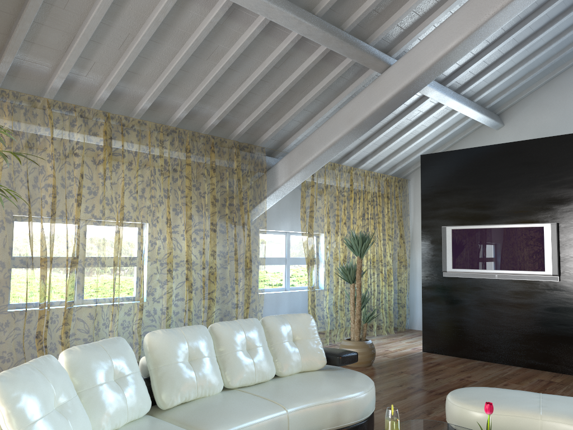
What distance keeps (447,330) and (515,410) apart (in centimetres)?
341

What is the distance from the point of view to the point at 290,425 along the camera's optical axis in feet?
9.36

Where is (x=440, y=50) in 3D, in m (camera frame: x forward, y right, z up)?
(4.83, 1.50, 1.60)

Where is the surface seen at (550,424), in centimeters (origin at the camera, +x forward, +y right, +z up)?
(283, 150, -119)

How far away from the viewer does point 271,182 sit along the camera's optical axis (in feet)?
20.8

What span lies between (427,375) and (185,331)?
318cm

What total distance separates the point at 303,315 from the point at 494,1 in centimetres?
329

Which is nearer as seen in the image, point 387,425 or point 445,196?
point 387,425

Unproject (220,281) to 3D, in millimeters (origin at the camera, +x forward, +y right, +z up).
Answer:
(10632, -1421, -1421)

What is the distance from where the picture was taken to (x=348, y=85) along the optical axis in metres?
5.78

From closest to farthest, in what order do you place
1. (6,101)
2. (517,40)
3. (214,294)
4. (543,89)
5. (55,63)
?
(55,63) → (517,40) → (543,89) → (6,101) → (214,294)

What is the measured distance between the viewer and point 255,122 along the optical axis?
231 inches

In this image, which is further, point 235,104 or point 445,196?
point 445,196

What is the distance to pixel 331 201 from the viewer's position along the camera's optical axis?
13666 millimetres

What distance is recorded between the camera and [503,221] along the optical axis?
5875 millimetres

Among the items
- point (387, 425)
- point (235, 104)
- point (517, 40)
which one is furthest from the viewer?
point (517, 40)

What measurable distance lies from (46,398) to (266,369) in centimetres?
159

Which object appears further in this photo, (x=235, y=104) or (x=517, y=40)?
(x=517, y=40)

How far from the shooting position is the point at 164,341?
288 centimetres

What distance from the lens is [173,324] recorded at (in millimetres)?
9531

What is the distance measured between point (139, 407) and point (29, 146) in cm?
834

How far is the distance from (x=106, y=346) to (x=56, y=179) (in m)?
7.41

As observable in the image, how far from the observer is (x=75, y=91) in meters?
4.50
